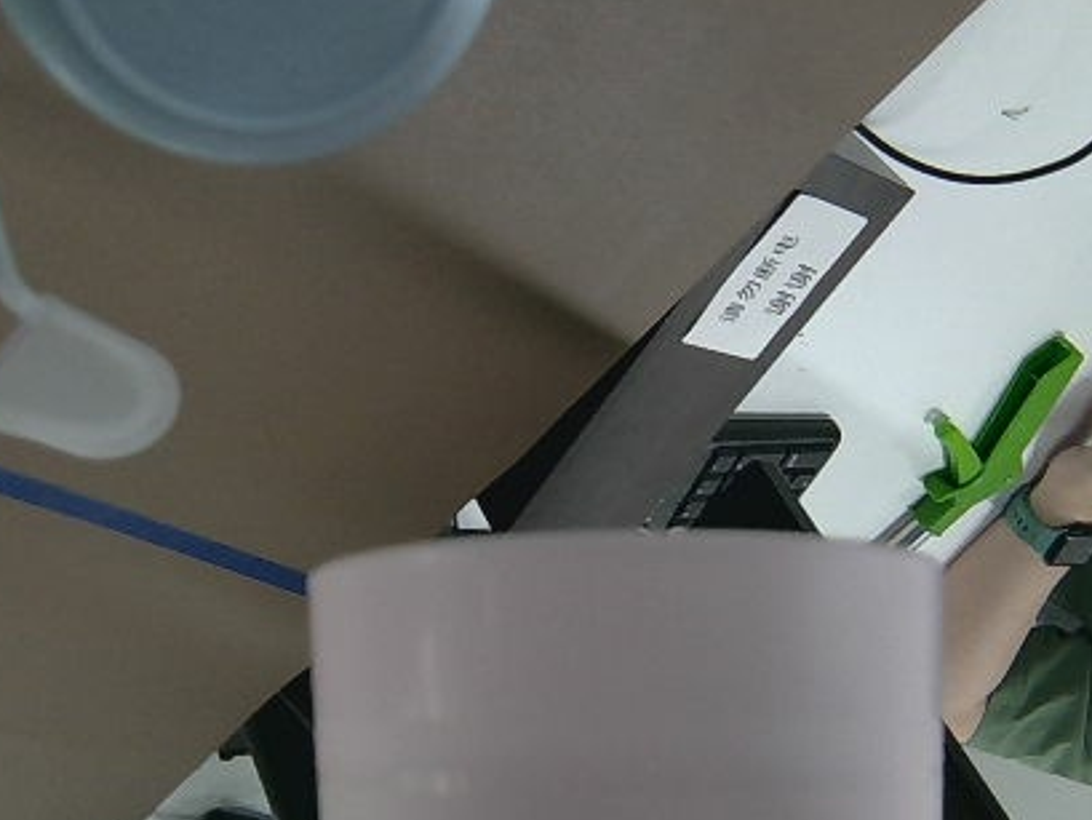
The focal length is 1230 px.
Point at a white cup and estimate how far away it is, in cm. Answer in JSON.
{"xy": [631, 765], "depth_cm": 10.9}
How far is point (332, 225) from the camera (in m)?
0.362
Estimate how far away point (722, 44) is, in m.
0.373
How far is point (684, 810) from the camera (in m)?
0.109
